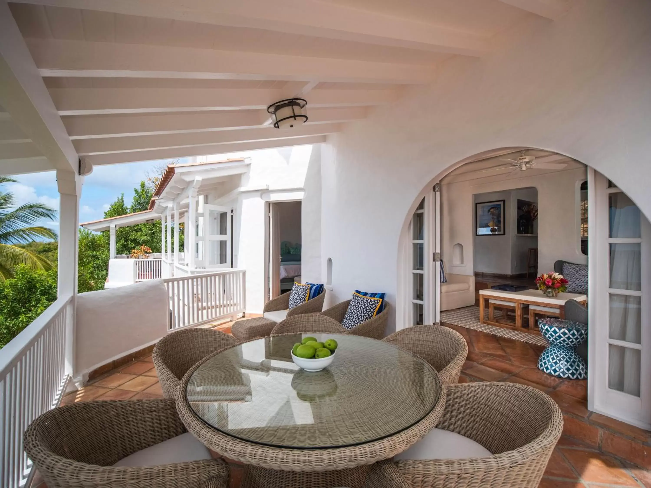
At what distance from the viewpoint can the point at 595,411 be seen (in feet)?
7.51

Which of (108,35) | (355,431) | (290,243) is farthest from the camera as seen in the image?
(290,243)

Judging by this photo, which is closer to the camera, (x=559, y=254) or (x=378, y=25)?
(x=378, y=25)

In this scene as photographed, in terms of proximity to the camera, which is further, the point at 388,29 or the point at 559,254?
the point at 559,254

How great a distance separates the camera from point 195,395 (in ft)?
4.70

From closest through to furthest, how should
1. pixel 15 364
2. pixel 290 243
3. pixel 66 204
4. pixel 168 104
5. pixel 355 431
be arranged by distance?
pixel 355 431, pixel 15 364, pixel 168 104, pixel 66 204, pixel 290 243

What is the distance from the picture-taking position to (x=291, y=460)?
1038 mm

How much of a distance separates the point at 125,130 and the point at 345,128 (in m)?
2.61

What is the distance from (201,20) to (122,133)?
5.42 ft

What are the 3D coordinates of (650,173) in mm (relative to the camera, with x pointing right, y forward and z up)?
(1778, 1821, 385)

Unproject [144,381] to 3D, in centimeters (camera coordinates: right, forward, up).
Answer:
(-175, 321, -132)

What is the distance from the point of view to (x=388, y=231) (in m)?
3.64

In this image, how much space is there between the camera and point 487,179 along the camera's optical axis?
7.15 meters

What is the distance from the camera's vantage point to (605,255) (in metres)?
2.25

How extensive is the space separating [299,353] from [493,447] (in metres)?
0.97

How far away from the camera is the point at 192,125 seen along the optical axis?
9.98 ft

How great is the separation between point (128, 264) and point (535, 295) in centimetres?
1028

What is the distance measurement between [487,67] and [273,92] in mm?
1775

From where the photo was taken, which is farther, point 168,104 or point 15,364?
point 168,104

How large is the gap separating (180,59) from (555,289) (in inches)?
200

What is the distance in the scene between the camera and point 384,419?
123cm

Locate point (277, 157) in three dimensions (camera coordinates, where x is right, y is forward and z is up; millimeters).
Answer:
(-843, 5836, 1512)

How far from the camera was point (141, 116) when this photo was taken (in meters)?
2.92
